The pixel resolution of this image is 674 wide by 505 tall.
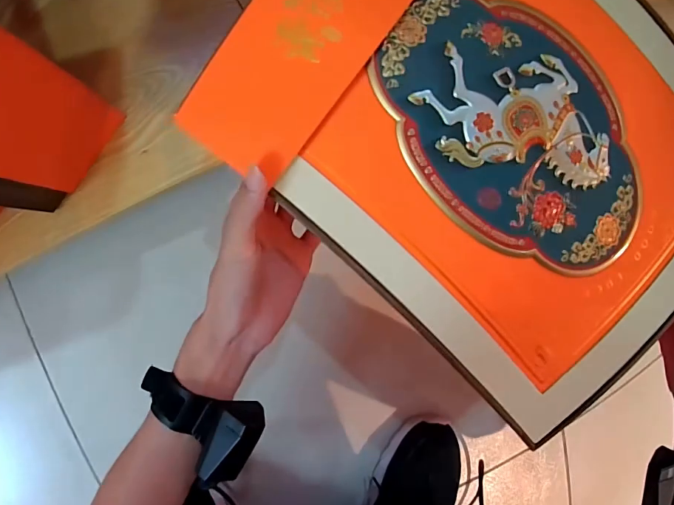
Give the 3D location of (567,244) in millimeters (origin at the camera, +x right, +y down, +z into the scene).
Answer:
(148, -6, 260)

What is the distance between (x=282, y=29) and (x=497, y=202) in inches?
6.39

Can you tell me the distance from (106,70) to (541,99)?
377 millimetres

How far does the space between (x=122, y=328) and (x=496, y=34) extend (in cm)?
48.2

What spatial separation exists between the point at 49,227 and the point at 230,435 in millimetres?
263

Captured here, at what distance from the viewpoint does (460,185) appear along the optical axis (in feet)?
0.869

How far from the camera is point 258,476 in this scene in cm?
49.8

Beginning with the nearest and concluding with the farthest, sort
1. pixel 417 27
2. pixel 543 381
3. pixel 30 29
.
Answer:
pixel 417 27
pixel 543 381
pixel 30 29

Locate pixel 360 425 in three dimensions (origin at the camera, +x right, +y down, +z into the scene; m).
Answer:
(0.036, 0.200, 0.513)

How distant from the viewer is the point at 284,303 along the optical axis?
1.140 feet

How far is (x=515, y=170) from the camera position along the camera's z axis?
258 millimetres

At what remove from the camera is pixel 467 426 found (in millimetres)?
525

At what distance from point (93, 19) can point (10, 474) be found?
0.631 meters

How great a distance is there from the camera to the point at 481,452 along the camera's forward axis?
52.9 cm

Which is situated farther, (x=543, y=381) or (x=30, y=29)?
(x=30, y=29)

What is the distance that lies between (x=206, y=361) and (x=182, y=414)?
0.045 m

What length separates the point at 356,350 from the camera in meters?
0.513

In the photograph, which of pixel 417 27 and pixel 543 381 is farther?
pixel 543 381

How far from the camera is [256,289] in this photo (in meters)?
0.313

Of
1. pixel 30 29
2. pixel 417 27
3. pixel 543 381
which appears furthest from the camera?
pixel 30 29

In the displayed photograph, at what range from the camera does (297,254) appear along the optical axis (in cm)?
36.3

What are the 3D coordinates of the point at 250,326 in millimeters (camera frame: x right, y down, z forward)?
(-63, 54, 325)
